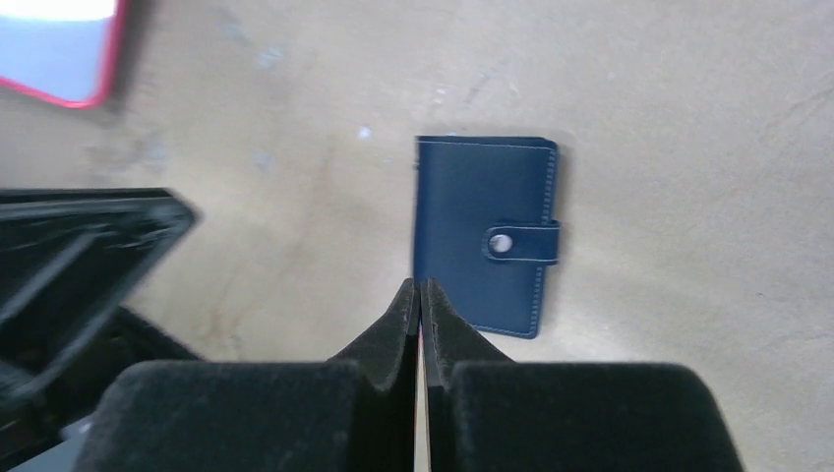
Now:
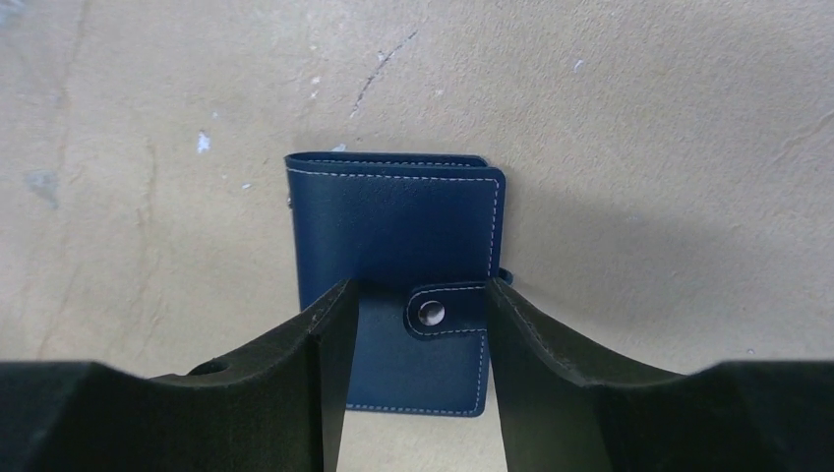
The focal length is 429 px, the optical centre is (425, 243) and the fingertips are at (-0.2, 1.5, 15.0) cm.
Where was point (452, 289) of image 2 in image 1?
[518, 227]
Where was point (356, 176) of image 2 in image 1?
[461, 145]
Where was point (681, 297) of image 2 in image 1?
[697, 246]
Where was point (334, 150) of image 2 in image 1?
[448, 135]
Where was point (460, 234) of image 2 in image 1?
[526, 186]
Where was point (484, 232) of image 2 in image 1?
[541, 186]
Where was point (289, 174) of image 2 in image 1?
[419, 146]
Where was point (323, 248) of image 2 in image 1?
[434, 194]
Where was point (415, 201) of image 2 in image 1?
[498, 162]
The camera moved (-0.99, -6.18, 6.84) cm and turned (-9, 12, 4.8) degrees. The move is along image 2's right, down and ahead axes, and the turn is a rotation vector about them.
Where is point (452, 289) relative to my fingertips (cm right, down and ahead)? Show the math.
In image 1: (518, 227)
Lens distortion: small
Corrected for the turn = (518, 227) rotated by (9, -12, -4.8) degrees = (423, 156)
Shift in y = 156 - 289 = -133 px
Pixels from centre = 156 - 243 = -87 px
Depth = (focal length * move down - pixels from centre * move ahead) / shift = (429 * (-6.18) - (-87) * 6.84) / (-133) = (-2651.22 - (-595.08)) / (-133) = -2056.14 / (-133) = 15.5 cm
Right of the camera = (x - centre x) * depth / focal length = (452 - 425) * 15.5 / 429 = 1.0 cm
Down from the camera = (y - centre y) * depth / focal length = (289 - 243) * 15.5 / 429 = 1.7 cm
From the fingertips = (right, down, depth) - fingertips = (1.0, 1.7, 15.5) - (-0.2, 1.5, 15.0) = (1.2, 0.2, 0.5) cm
Between the fingers? yes
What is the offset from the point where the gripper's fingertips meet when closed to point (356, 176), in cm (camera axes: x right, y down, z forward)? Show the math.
In image 1: (461, 145)
Lens distortion: small
Corrected for the turn = (461, 145) rotated by (9, -12, -4.8) degrees = (358, 71)
Shift in y = 71 - 176 = -105 px
Pixels from centre = 71 - 243 = -172 px
Depth = (focal length * move down - pixels from centre * move ahead) / shift = (429 * (-6.18) - (-172) * 6.84) / (-105) = (-2651.22 - (-1176.48)) / (-105) = -1474.74 / (-105) = 14.0 cm
Right of the camera = (x - centre x) * depth / focal length = (356 - 425) * 14.0 / 429 = -2.3 cm
Down from the camera = (y - centre y) * depth / focal length = (176 - 243) * 14.0 / 429 = -2.2 cm
From the fingertips = (right, down, depth) - fingertips = (-2.3, -2.2, 14.0) - (-0.2, 1.5, 15.0) = (-2.1, -3.7, -1.0) cm
Between the fingers? no
